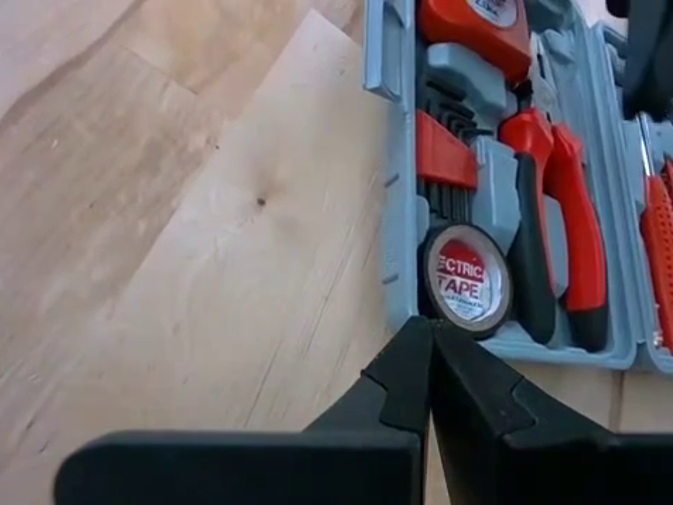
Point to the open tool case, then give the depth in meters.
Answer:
[521,211], 0.181 meters

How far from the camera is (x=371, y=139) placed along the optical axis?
187 millimetres

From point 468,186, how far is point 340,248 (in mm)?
57

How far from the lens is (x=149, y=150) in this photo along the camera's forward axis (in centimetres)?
14.8

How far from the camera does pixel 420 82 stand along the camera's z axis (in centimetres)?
18.5

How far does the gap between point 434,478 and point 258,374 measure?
0.074m

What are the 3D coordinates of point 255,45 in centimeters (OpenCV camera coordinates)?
(-3.0, -7.7, 17.5)

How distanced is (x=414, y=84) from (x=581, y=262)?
0.106m

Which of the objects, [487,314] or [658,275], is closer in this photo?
[487,314]

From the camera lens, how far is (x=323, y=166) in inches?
6.85

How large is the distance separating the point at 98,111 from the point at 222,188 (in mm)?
42

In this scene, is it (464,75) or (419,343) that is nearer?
(419,343)

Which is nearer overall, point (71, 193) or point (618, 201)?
point (71, 193)

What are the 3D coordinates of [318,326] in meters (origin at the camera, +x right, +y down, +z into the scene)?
(-0.006, 0.025, 0.156)

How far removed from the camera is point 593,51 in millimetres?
249

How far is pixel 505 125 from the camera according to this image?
7.85 inches

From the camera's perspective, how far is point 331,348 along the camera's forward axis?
15.6 centimetres

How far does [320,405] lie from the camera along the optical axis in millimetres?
149
